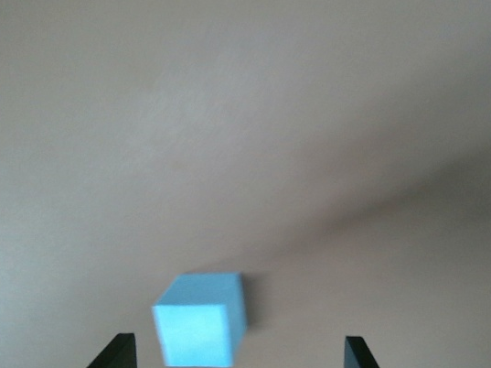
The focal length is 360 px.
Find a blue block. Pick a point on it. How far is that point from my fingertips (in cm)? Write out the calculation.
Where the fingertips would meet: at (243, 342), depth ~ 16.4 cm
Blue block: at (200, 315), depth ~ 27.9 cm
Forward = object depth - fingertip depth = 27.9 - 16.4 = 11.5 cm
Right of the fingertips ~ -4.1 cm
Down from the fingertips ~ 2.0 cm
Total distance = sqrt(forward**2 + right**2 + down**2) = sqrt(11.5**2 + (-4.1)**2 + 2.0**2) = 12.4 cm
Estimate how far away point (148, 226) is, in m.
0.34
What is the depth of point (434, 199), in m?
0.29
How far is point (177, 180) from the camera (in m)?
0.32
